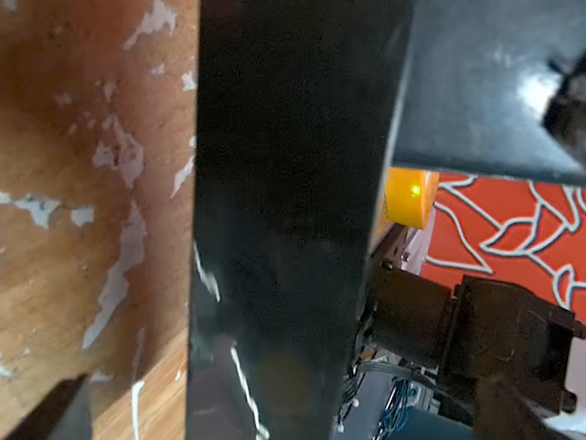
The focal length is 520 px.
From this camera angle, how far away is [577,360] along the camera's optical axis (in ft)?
1.30

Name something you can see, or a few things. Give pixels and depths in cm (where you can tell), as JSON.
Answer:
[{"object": "black plug", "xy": [548, 43], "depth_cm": 9.0}, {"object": "strip", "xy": [273, 156]}]

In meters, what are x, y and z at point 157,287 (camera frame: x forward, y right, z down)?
(0.169, -0.043, 0.018)

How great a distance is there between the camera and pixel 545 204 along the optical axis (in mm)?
655

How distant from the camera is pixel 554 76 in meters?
0.09

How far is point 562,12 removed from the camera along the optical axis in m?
0.09

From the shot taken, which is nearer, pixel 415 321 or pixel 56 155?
pixel 56 155

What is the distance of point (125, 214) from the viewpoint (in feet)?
0.47

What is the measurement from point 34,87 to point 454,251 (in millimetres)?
693

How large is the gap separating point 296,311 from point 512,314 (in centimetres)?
34.8

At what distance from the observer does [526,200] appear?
2.177ft

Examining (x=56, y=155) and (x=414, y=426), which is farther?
(x=414, y=426)

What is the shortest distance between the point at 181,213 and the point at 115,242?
29 millimetres

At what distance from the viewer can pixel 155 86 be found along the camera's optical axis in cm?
13.6

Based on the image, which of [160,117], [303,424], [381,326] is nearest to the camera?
[303,424]

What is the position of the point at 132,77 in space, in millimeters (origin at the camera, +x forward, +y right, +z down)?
(127, -41, -34)

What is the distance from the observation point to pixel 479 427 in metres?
0.10

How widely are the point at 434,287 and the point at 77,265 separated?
0.36m
